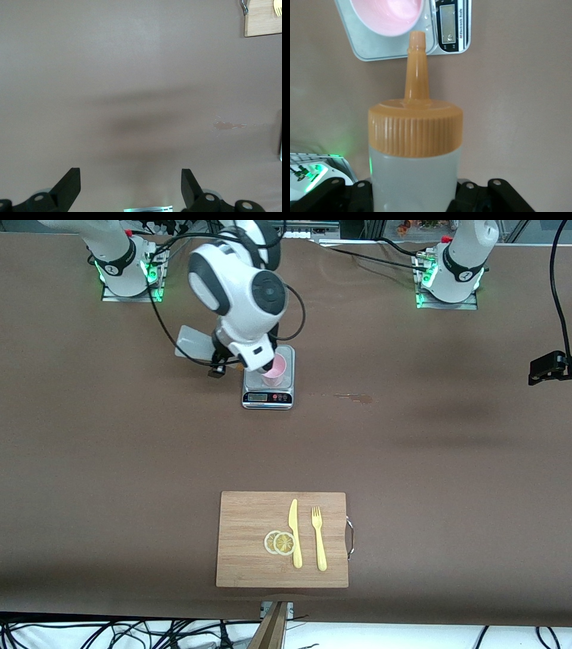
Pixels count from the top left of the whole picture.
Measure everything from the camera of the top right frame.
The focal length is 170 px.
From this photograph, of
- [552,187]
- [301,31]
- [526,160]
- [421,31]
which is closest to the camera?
[421,31]

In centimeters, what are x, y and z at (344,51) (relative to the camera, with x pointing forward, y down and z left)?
(33.1, -10.9, 17.1)

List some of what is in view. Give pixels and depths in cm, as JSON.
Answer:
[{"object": "sauce bottle", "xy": [415, 168], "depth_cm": 8.1}, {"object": "pink cup", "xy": [386, 15], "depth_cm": 21.9}]

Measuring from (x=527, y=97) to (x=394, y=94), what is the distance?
0.882ft

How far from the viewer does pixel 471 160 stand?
17.50 inches

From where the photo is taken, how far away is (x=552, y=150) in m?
0.389

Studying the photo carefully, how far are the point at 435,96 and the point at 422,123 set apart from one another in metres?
0.266

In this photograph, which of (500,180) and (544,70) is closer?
(500,180)

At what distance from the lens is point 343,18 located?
263 millimetres

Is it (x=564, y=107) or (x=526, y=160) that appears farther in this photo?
(x=526, y=160)

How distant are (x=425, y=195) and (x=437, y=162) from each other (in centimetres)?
1.7

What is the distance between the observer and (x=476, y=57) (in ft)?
0.991

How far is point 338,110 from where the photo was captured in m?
0.417

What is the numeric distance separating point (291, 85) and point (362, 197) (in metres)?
0.422

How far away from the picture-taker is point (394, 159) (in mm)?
80

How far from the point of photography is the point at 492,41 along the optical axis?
0.285 m

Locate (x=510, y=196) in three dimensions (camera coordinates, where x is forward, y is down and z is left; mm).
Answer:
(94, 50, -43)

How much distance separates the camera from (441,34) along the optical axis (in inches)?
10.67
